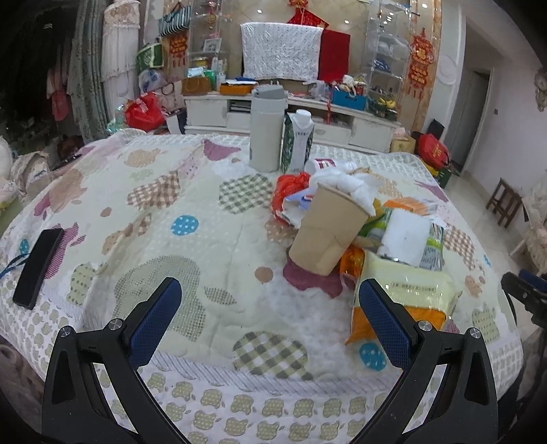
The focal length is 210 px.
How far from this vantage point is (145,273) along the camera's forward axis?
8.59 inches

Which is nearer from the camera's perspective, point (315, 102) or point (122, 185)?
point (122, 185)

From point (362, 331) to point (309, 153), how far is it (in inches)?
13.34

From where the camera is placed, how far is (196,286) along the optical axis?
21.6cm

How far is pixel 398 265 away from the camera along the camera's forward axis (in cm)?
18.1

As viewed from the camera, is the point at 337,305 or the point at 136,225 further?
the point at 136,225

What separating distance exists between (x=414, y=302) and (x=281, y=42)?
2.186 meters

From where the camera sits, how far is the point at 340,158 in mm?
522

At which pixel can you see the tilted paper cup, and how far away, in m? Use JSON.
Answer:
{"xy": [326, 235], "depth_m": 0.207}

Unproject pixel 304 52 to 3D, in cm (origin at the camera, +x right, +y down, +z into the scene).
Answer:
(31.1, -159.5, 147.2)

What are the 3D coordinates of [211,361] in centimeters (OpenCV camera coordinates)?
(-5.4, 12.6, 15.7)

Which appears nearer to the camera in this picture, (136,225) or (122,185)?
(136,225)

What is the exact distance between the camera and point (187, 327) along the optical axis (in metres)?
0.178

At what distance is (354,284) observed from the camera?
0.234 meters

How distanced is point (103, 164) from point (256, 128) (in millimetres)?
419

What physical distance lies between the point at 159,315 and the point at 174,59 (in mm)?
2496

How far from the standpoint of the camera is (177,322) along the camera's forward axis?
18.0cm

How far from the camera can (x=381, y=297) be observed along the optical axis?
8.9 cm
